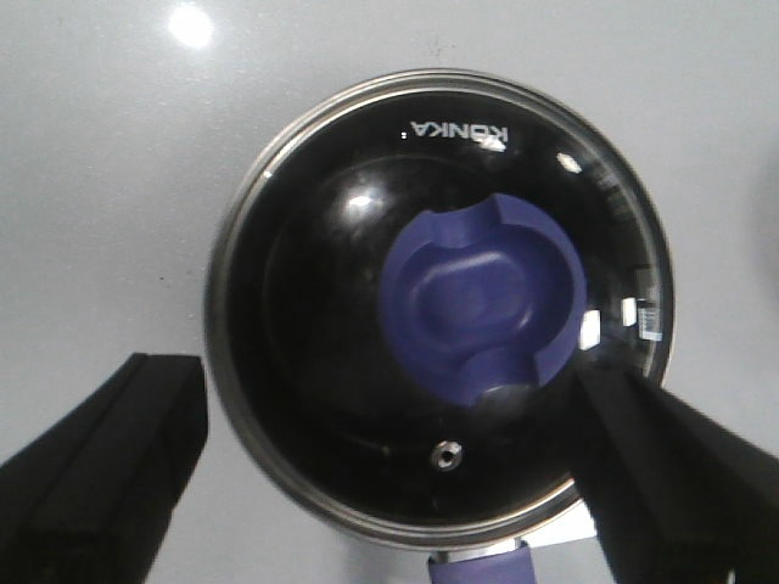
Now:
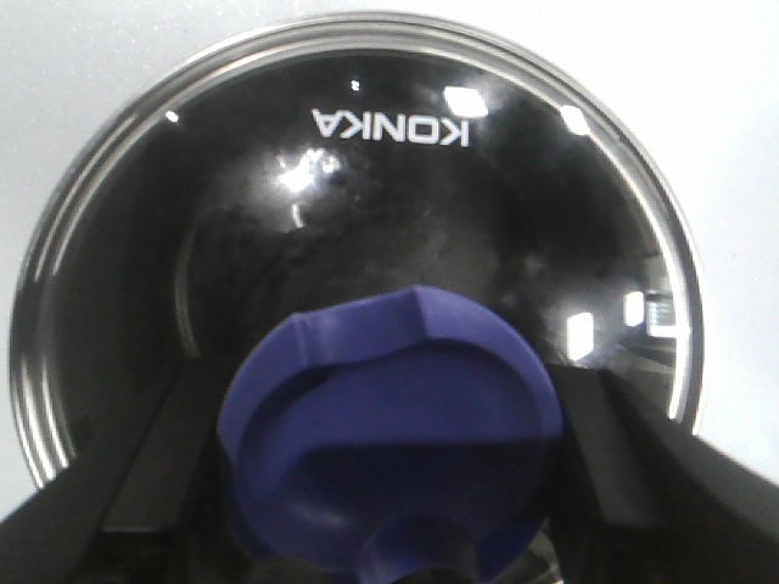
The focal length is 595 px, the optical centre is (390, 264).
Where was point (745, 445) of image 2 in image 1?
[713, 409]
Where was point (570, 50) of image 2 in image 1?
hidden
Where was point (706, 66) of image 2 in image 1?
[645, 122]
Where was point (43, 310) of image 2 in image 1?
[229, 254]
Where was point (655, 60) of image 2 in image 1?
[609, 119]
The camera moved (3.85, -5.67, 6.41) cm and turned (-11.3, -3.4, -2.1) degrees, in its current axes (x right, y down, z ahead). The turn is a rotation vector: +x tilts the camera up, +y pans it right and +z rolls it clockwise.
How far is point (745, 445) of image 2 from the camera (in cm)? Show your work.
Same point in image 1: (713, 409)
Lens distortion: small
With the camera's turn undone = (713, 409) rotated by (11.3, 3.4, 2.1) degrees = (746, 304)
Parallax in y = 304 - 445 = -141 px
Pixels from centre = 304 - 264 = 40 px
Depth = (focal length * move down - pixels from centre * move ahead) / parallax = (595 * (-5.67) - 40 * 6.41) / (-141) = (-3373.65 - 256.4) / (-141) = -3630.05 / (-141) = 25.7 cm
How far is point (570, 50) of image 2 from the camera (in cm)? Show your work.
Same point in image 1: hidden, so can't triangulate
Depth by eye ~ 23.2 cm
